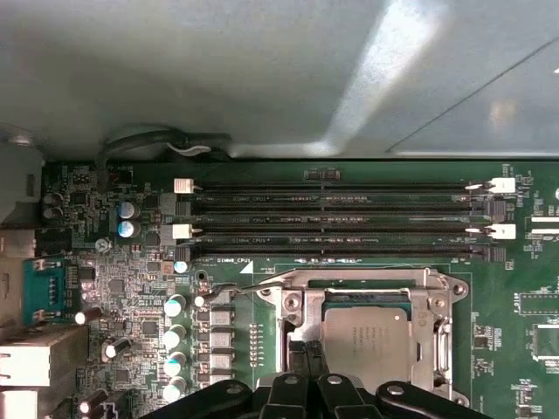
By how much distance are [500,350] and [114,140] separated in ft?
0.664

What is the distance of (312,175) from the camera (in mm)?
170

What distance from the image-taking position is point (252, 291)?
17.0 cm

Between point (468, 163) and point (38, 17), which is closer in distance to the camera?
point (38, 17)

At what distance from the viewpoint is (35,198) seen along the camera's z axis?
5.37 inches

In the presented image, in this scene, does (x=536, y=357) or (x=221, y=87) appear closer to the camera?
(x=221, y=87)

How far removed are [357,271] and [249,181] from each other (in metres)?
0.069

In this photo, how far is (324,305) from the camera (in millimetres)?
163

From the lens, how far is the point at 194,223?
0.551 ft

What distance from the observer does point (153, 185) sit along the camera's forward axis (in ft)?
0.566

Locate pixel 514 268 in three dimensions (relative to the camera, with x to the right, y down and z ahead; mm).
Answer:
(116, 27, 168)

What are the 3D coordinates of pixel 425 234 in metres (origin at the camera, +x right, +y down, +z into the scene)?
(0.071, 0.010, 0.166)

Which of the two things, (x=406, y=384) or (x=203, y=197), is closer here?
(x=406, y=384)

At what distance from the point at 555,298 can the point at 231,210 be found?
16.5 cm

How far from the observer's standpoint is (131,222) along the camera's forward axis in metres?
0.166

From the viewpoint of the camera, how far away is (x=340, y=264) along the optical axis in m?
0.169

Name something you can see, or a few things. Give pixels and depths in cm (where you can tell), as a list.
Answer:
- silvery cpu cover (441, 324): 16.3 cm
- thin wire locking lever (229, 286)

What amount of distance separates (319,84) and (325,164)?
8.2 centimetres
